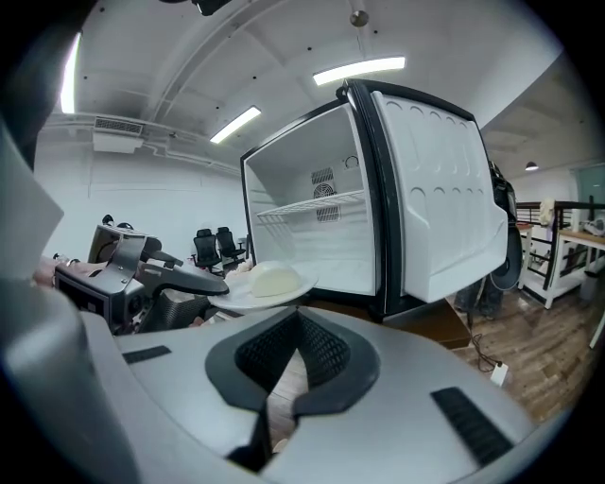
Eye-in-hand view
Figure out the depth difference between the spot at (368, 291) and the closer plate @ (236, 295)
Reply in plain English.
In this image, the spot at (368, 291) is behind the plate @ (236, 295) by roughly 10.2 centimeters.
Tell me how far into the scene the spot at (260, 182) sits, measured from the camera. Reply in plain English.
The distance between the lens and the spot at (260, 182) is 50.0 centimeters.
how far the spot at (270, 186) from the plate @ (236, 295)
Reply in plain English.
The spot at (270, 186) and the plate @ (236, 295) are 46.0 centimeters apart.
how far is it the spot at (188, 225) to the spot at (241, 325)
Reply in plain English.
The spot at (188, 225) and the spot at (241, 325) sit about 397.9 centimeters from each other.
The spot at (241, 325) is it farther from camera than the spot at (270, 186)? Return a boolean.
False
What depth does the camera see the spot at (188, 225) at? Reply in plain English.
The spot at (188, 225) sits 294.9 centimeters from the camera.
